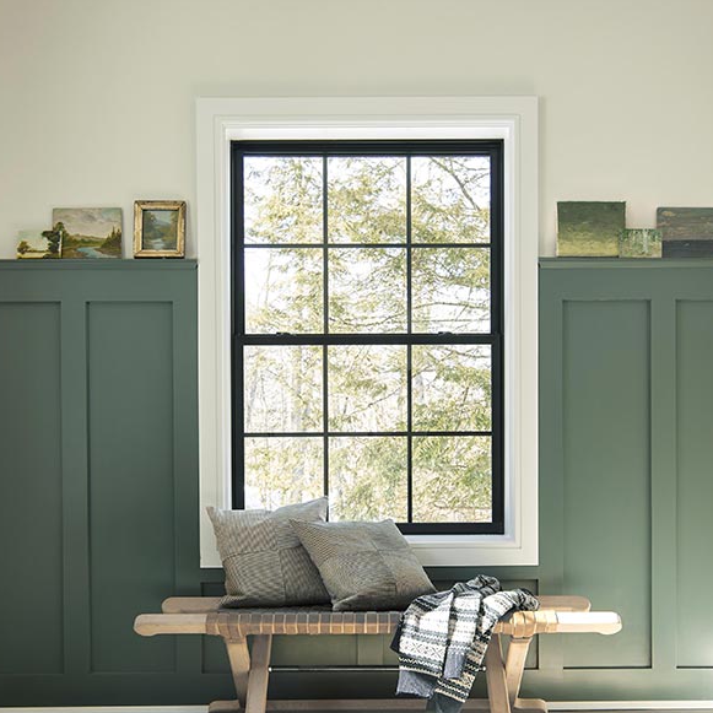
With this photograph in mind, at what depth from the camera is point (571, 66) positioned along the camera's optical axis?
398cm

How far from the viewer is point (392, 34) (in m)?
3.97

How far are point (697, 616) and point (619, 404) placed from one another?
0.94m

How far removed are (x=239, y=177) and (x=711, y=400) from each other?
2198 millimetres

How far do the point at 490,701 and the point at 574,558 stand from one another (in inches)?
28.1

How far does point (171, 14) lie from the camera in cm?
397

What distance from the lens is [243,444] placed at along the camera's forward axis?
4.12 metres

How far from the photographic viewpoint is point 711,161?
3983 millimetres

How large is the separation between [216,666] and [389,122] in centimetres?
236

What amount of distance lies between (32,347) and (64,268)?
36 centimetres

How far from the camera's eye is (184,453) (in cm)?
392

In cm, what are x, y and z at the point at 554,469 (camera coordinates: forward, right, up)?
(395, 82, -47)

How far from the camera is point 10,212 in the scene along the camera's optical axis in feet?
13.0

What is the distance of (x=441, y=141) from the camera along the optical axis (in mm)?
4126

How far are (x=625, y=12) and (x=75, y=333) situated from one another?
263 cm

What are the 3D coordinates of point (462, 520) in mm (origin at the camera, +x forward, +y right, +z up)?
(4139, 458, -714)

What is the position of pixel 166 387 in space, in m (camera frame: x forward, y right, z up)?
(3.94, -0.78, -0.13)

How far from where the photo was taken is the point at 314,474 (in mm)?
4142
